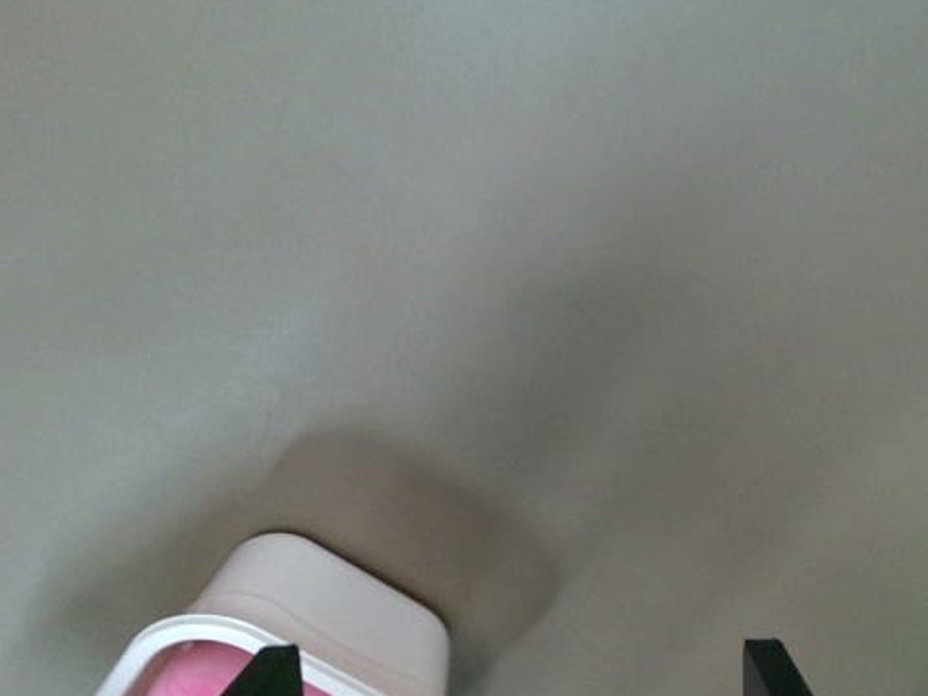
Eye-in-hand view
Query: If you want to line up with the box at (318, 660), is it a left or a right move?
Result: left
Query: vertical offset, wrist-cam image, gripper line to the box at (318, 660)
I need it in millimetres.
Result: down by 155 mm
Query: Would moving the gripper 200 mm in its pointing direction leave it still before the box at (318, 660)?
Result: yes
